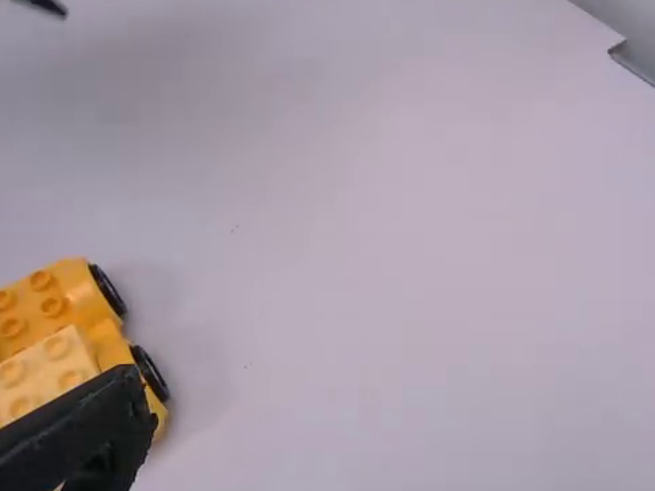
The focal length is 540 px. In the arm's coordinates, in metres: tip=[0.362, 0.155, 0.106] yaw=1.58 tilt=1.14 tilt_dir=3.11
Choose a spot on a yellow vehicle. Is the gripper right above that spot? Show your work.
Yellow vehicle: pixel (51, 303)
Going straight down, the gripper lands: below the picture
Offset right in the picture ≈ -0.146 m
Offset up in the picture ≈ 0.076 m
Picture right, in the arm's axes = (cos(yaw), sin(yaw)) = (cos(1.58), sin(1.58)) = (-0.009, 1.000)
Picture up, in the arm's axes = (-sin(yaw), cos(yaw)) = (-1.000, -0.009)
Move = offset right × picture right + offset up × picture up = -0.146 × (-0.009, 1.000) + 0.076 × (-1.000, -0.009) = (-0.075, -0.147) m
Target = tip + move = (0.362, 0.155) + (-0.075, -0.147) = (0.287, 0.008) m
Distance to move = √((-0.075)² + (-0.147)²) = 0.165 m
Lined up (within 0.02 m)? 0.165 ≥ 0.02, so no
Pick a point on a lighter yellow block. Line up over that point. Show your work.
Lighter yellow block: pixel (44, 374)
Going straight down, the gripper lands: below the picture
Offset right in the picture ≈ -0.127 m
Offset up in the picture ≈ 0.039 m
Picture right, in the arm's axes = (cos(yaw), sin(yaw)) = (cos(1.58), sin(1.58)) = (-0.009, 1.000)
Picture up, in the arm's axes = (-sin(yaw), cos(yaw)) = (-1.000, -0.009)
Move = offset right × picture right + offset up × picture up = -0.127 × (-0.009, 1.000) + 0.039 × (-1.000, -0.009) = (-0.038, -0.127) m
Target = tip + move = (0.362, 0.155) + (-0.038, -0.127) = (0.324, 0.028) m
Distance to move = √((-0.038)² + (-0.127)²) = 0.133 m
Lined up to begin with (within 0.02 m)? 0.133 ≥ 0.02, so no
